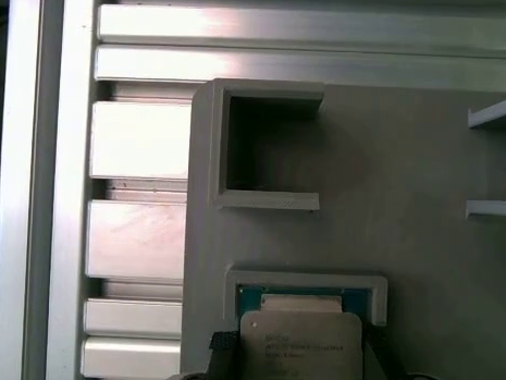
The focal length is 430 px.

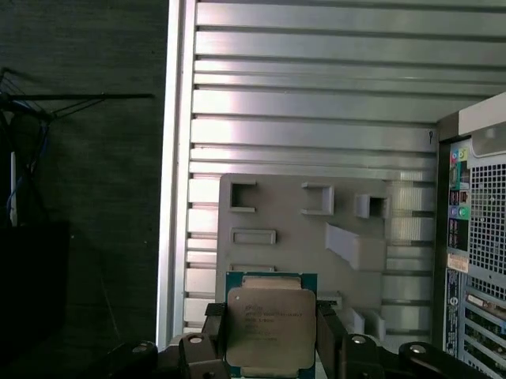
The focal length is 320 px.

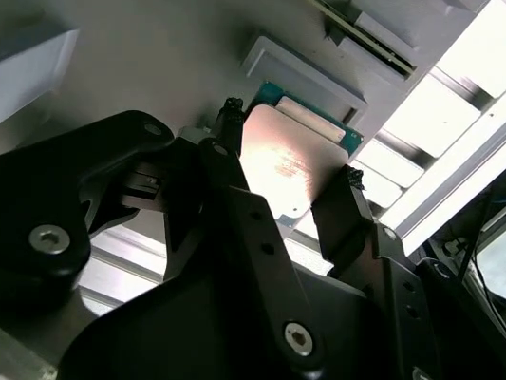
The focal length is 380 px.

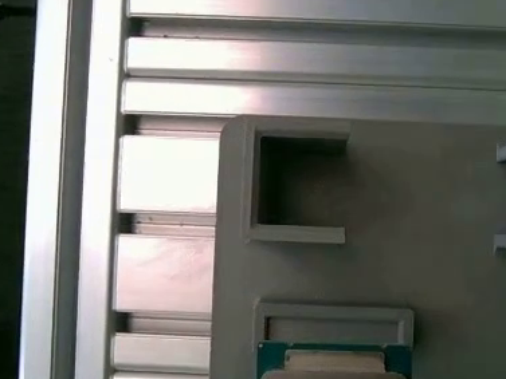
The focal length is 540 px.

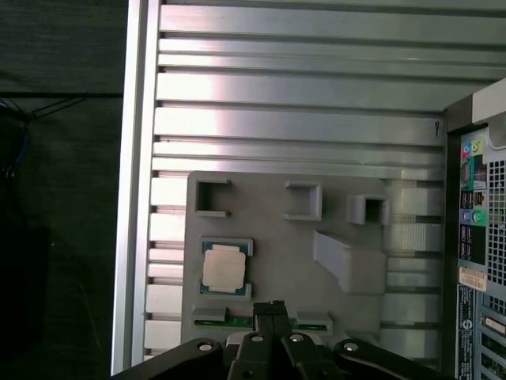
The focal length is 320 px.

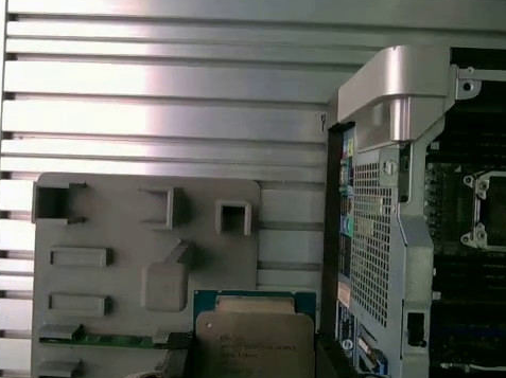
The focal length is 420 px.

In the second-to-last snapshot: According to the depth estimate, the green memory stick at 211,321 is 32.1 cm from the camera.
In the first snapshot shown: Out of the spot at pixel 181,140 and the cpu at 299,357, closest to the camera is the cpu at 299,357.
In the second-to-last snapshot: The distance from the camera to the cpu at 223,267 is 32.9 cm.
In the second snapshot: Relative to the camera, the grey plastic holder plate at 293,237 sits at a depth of 41.1 cm.
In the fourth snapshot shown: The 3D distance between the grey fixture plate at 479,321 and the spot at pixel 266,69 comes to 13.1 cm.
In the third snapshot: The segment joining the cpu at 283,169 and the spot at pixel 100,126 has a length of 7.2 cm.
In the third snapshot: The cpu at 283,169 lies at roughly 14.6 cm from the camera.
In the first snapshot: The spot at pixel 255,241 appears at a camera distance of 16.7 cm.
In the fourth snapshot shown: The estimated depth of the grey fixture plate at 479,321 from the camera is 19.6 cm.
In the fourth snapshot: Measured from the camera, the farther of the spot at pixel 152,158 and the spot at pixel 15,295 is the spot at pixel 15,295.
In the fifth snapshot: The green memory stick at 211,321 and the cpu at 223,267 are 5.6 cm apart.
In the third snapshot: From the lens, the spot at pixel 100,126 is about 9.6 cm away.
